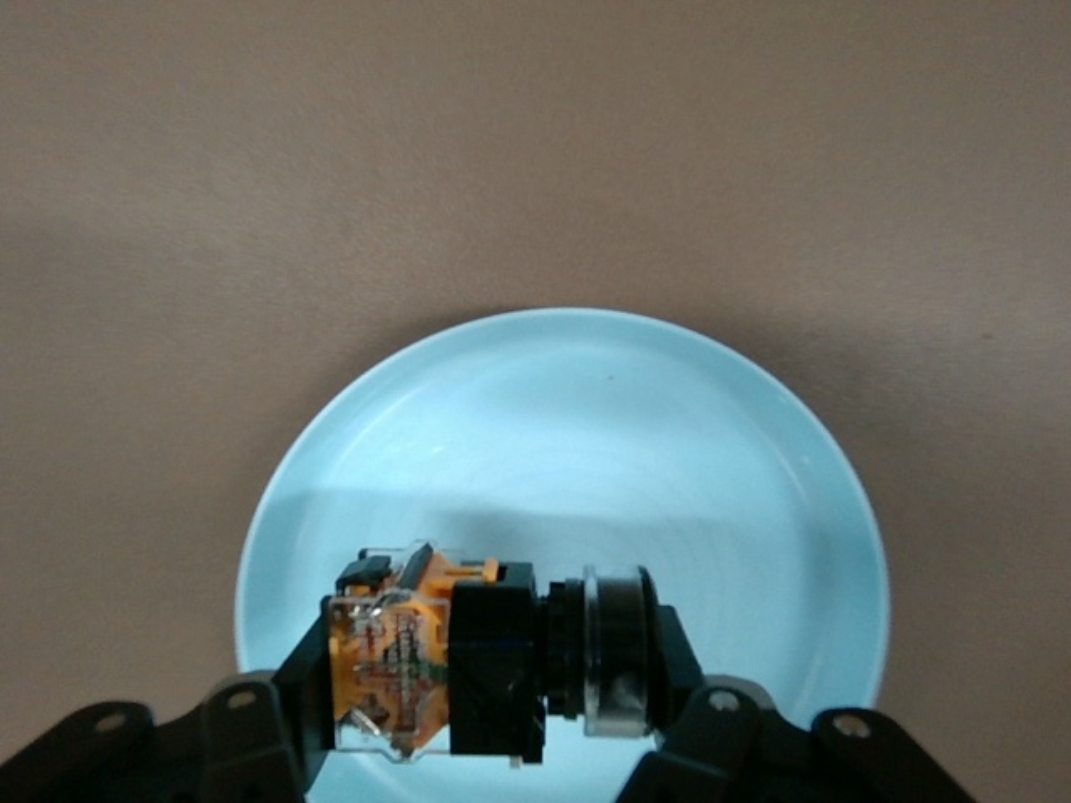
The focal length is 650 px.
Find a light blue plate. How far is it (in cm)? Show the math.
Location: (556, 439)
Edges: (275, 475), (880, 535)
Apparent size = √((880 − 275)² + (535 − 475)²) = 608 px
True size ≈ 17.1 cm
Distance from the camera = focal length × true size / apparent size = 650 × 17.1 / 608 = 18.3 cm
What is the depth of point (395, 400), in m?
0.184
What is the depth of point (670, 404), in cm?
18.8
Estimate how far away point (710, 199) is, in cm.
18.8
